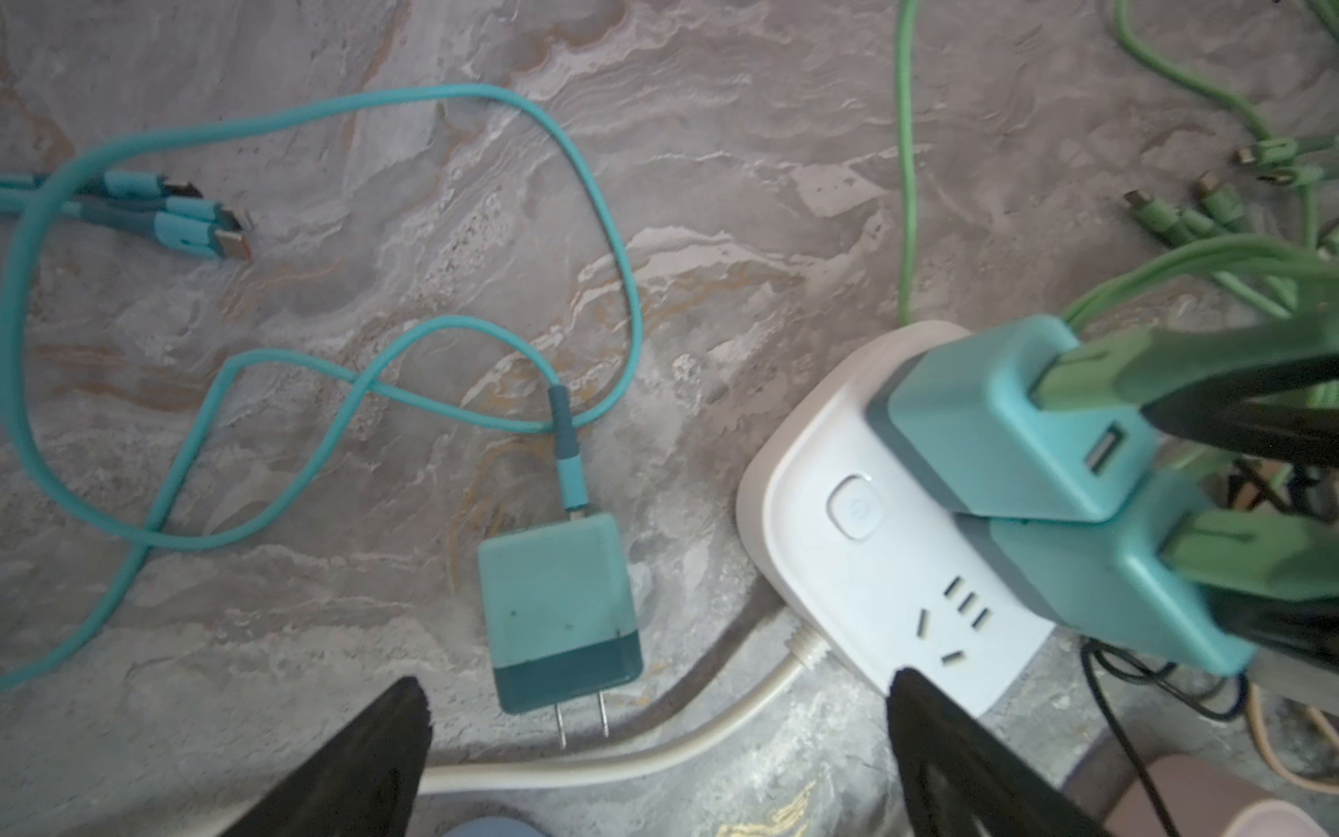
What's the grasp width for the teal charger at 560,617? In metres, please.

Best guess: 0.040 m.

